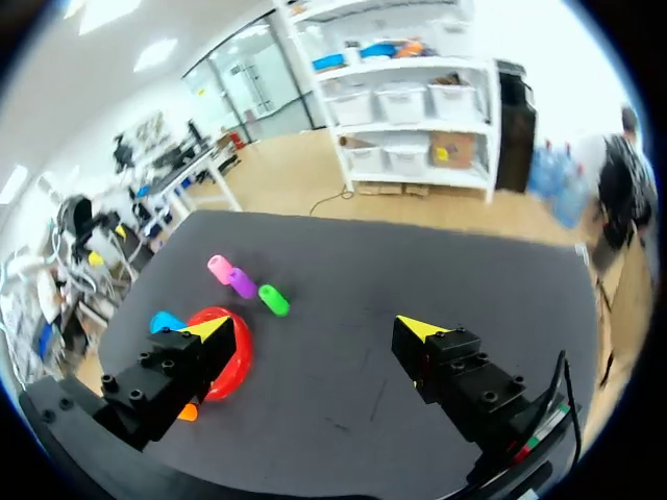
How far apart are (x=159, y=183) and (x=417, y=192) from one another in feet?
6.675

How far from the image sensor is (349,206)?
5.352 ft

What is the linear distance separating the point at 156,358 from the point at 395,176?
1.585 meters

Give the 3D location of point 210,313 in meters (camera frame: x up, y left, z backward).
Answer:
(-0.130, 0.205, -0.358)

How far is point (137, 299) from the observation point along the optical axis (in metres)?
0.502

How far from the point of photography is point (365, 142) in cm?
147.1

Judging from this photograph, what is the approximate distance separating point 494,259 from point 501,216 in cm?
122.6

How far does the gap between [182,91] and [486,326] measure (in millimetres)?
5162

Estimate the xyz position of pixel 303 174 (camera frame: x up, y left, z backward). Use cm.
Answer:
(71.8, 17.9, -222.2)

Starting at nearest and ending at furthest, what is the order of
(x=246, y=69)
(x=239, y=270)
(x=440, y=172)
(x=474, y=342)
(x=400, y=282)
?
(x=474, y=342), (x=400, y=282), (x=239, y=270), (x=440, y=172), (x=246, y=69)

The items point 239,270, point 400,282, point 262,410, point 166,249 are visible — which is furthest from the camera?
point 166,249

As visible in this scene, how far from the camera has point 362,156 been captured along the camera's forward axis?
146.1 cm

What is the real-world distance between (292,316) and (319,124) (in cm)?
345.2

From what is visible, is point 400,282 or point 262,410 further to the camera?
point 400,282

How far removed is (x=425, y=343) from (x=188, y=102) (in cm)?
506.5

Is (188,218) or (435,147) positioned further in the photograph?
(435,147)

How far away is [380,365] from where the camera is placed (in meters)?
0.245

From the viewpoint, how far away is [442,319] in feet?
0.843

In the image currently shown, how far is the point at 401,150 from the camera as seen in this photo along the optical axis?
4.074ft

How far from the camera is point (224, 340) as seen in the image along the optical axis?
8.9 centimetres

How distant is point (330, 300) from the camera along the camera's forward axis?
0.336 metres

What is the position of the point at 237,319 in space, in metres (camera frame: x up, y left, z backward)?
(-0.131, 0.144, -0.344)

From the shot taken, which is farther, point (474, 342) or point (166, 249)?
point (166, 249)
